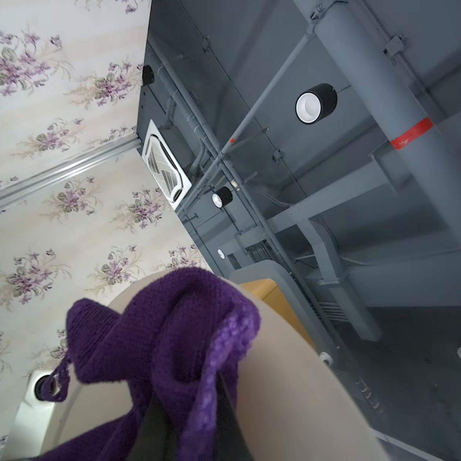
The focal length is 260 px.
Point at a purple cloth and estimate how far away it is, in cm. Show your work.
Pixel: (181, 335)
Edge pixels: (67, 353), (236, 389)
Size in the image = sqrt((236 - 67)**2 + (389 - 353)**2) = 173 px
True size ~ 5.9 cm
Distance from the camera = focal length * true size / size in the image = 260 * 5.9 / 173 = 8.9 cm
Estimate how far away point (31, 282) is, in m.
0.691
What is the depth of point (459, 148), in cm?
136.8
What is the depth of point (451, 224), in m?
1.293
